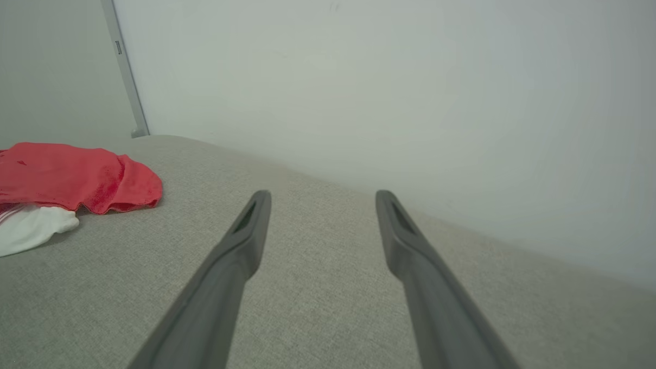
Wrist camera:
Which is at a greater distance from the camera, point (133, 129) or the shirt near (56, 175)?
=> Point (133, 129)
